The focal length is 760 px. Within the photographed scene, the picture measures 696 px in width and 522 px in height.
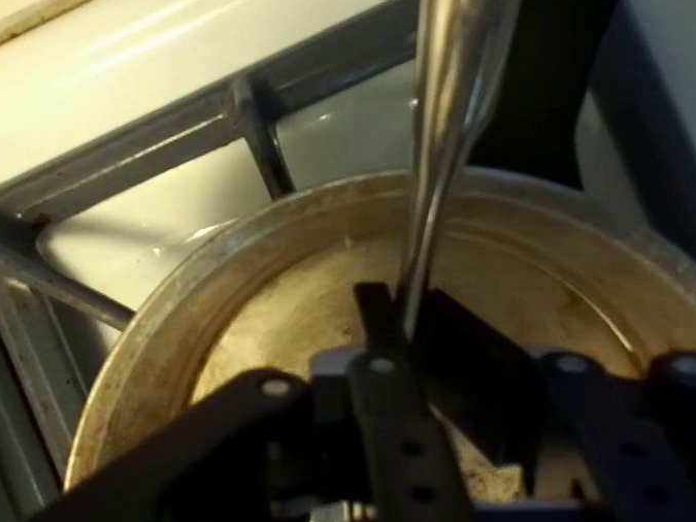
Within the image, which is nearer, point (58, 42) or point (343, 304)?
point (343, 304)

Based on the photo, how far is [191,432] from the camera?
107 mm

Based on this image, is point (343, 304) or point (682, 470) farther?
point (343, 304)

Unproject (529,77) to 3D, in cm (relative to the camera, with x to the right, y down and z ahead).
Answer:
(4.1, -4.2, 17.6)

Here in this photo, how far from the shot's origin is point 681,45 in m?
0.243

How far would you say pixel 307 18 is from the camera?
0.820 feet

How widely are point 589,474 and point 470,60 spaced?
6.5 centimetres

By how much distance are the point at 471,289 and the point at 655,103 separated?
0.326ft

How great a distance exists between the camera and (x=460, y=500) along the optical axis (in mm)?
90

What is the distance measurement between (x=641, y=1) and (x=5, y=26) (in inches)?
8.33

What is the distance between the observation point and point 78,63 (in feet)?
0.832

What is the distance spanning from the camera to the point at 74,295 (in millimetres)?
231

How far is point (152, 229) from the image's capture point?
0.263 metres

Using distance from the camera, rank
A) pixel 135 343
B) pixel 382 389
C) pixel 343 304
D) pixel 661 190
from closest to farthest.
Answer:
pixel 382 389
pixel 135 343
pixel 343 304
pixel 661 190

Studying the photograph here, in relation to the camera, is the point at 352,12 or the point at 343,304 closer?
the point at 343,304

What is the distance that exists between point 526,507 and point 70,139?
211 millimetres

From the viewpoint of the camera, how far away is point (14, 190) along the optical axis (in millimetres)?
255

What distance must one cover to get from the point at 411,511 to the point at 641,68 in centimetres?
19.9

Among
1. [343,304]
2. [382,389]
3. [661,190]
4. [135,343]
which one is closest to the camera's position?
[382,389]

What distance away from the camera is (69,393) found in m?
0.257

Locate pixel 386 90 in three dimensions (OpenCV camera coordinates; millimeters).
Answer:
(12, -58, 256)

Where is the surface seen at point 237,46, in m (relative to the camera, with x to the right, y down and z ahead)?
(-0.038, -0.073, 0.252)

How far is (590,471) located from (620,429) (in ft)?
0.039
